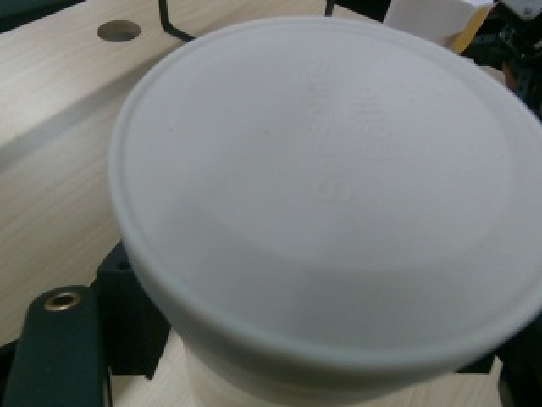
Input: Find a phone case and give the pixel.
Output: No phone case in view
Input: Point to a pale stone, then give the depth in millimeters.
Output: Not found
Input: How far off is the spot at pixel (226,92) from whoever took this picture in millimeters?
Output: 82 millimetres
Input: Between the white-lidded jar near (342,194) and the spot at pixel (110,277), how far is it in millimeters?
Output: 57 millimetres
